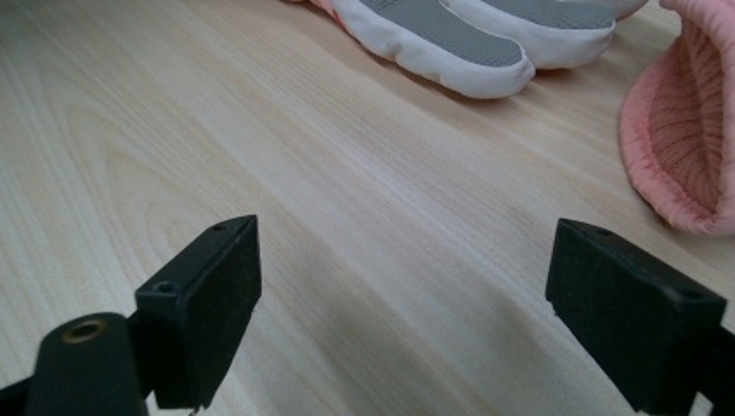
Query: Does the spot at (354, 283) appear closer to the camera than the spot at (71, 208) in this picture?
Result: yes
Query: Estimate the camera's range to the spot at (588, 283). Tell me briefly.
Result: Its depth is about 0.080 meters.
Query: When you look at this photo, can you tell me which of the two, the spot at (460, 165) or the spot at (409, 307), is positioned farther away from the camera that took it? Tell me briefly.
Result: The farther one is the spot at (460, 165).
